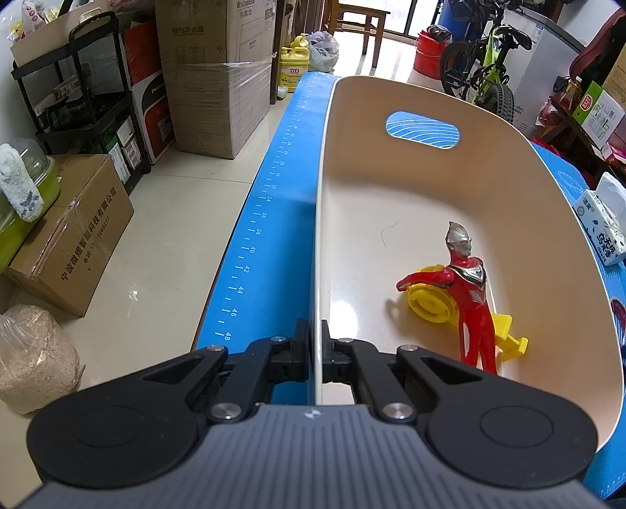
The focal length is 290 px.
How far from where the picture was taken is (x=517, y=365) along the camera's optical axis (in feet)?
0.639

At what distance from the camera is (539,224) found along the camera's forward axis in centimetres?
20.3

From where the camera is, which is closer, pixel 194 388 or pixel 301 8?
pixel 194 388

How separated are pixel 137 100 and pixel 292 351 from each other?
3.180ft

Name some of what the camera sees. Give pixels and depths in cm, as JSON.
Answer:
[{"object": "bicycle", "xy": [485, 78], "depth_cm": 74.7}, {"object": "yellow toy", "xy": [430, 303], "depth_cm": 20.8}, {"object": "beige bin", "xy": [508, 175], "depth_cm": 24.4}]

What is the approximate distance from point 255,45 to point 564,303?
1.022 metres

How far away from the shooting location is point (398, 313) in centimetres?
22.6

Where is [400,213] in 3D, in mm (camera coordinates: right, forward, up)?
(88, 289, 44)

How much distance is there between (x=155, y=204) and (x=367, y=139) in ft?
2.640

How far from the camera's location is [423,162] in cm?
28.6

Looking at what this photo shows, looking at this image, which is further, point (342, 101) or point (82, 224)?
point (82, 224)

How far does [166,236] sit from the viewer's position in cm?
77.7

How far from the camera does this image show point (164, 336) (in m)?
0.624

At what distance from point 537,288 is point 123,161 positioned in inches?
40.89

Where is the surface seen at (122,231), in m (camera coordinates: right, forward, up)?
(-0.586, 0.748, 0.078)

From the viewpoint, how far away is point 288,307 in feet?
0.716

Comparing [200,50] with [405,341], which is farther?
[200,50]

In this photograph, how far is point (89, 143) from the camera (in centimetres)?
62.4
